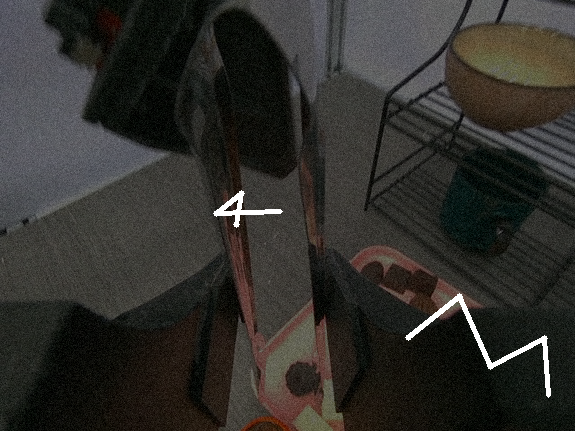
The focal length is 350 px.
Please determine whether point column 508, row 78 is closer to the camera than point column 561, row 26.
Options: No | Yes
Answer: Yes
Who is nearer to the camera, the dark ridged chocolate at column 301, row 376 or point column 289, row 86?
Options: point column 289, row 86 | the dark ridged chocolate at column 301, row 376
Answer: point column 289, row 86
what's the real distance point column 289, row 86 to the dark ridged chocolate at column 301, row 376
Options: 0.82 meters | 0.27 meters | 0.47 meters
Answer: 0.27 meters
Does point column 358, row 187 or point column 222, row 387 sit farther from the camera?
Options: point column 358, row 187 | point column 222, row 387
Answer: point column 358, row 187
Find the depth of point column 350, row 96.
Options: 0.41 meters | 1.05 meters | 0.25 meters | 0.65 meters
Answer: 0.65 meters
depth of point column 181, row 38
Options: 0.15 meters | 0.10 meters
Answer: 0.10 meters
